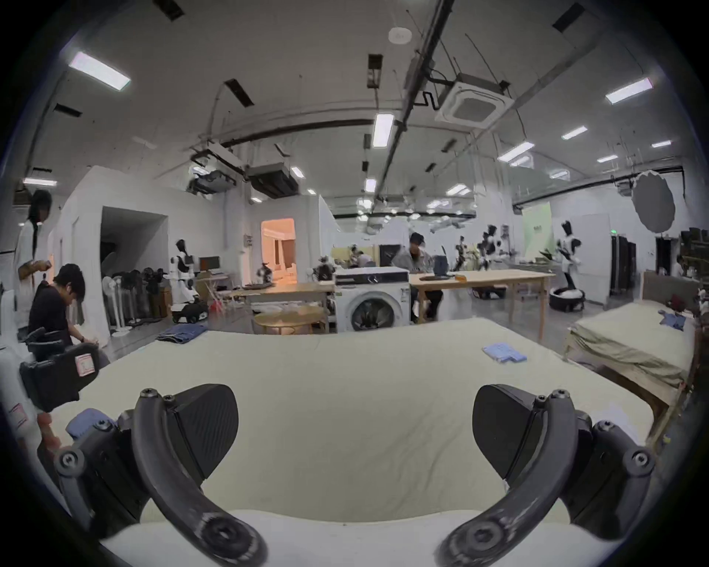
Question: I want to know how far the spot at pixel (249, 332) is from the camera. (in metres)
Answer: 2.81 m

Question: How far from the camera would you say the spot at pixel (505, 305) is? (in metres)
Answer: 3.29 m

Question: What is the true 3D distance from the spot at pixel (505, 305) to the spot at pixel (448, 135)? (in metres)
Answer: 6.28 m

